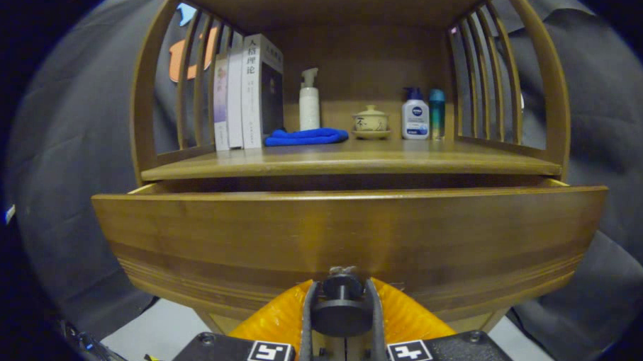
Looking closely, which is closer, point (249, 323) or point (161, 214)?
point (249, 323)

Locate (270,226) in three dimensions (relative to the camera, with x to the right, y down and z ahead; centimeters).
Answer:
(-3.3, 3.4, 14.1)

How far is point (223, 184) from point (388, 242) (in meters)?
0.169

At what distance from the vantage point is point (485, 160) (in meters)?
0.182

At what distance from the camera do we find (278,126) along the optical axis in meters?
0.507

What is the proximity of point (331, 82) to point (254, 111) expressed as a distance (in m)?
0.220

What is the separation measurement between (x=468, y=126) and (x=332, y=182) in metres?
0.413

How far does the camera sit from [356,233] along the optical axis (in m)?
0.136

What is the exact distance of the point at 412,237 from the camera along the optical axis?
13.2 cm

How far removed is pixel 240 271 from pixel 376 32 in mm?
623

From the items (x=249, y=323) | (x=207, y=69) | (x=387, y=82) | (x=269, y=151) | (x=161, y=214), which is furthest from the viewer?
(x=387, y=82)

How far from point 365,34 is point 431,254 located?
58.3 cm

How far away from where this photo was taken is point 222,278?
15.3cm

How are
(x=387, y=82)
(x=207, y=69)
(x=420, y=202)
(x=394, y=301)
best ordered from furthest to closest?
(x=387, y=82) > (x=207, y=69) > (x=420, y=202) > (x=394, y=301)

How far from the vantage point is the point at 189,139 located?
1.135 ft

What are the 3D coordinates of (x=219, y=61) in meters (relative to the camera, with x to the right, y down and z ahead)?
(-0.216, -0.280, 0.370)

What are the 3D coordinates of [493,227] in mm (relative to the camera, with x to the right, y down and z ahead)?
(119, 36, 123)

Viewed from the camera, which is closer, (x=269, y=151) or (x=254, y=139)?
(x=269, y=151)

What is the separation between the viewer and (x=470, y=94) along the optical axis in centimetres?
37.9

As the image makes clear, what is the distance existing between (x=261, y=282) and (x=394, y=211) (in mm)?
113

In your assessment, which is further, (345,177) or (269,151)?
(269,151)

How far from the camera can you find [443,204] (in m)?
0.126

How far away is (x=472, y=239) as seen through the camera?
4.98 inches
